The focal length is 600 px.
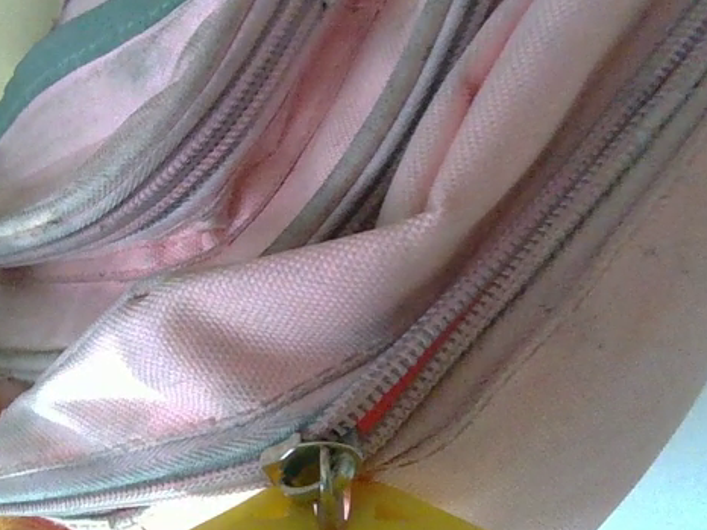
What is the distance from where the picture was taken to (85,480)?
0.348ft

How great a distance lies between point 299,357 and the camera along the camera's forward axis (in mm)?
91

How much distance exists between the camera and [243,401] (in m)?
0.090

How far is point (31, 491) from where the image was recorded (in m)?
0.116

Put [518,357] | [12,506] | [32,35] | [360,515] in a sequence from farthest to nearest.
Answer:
[32,35]
[12,506]
[518,357]
[360,515]

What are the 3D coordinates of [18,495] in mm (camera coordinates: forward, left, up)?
(118, 70, -48)

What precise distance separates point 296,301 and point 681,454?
13.6cm

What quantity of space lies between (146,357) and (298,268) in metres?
0.029

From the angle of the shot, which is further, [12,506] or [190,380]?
[12,506]

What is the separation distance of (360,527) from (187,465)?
0.116 feet

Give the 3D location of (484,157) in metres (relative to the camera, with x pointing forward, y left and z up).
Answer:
(0.093, -0.020, 0.016)

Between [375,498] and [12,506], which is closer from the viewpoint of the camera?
[375,498]

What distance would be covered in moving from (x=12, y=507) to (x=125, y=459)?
0.137 ft

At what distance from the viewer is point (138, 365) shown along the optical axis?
9.5 cm

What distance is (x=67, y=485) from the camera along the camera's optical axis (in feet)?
0.356

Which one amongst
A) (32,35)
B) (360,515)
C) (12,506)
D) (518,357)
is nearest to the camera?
(360,515)

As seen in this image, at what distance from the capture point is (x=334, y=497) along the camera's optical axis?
80 millimetres

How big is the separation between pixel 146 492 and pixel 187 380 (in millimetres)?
25

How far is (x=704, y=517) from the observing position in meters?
0.162

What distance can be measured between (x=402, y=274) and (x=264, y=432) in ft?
0.104

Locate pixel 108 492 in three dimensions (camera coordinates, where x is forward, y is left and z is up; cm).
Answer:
(10.3, 4.4, -4.1)

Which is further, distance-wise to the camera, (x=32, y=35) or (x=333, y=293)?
(x=32, y=35)

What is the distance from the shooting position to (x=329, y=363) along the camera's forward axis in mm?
91
